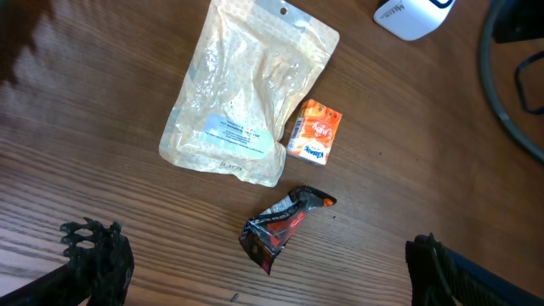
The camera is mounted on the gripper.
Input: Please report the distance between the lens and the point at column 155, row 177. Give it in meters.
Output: 0.311
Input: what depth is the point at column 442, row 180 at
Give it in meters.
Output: 0.490
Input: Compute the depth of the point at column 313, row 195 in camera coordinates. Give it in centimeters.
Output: 36.7
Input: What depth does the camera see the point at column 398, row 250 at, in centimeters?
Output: 45.7
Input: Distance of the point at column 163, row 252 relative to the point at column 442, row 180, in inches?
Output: 18.4
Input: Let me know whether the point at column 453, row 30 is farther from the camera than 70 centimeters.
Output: No
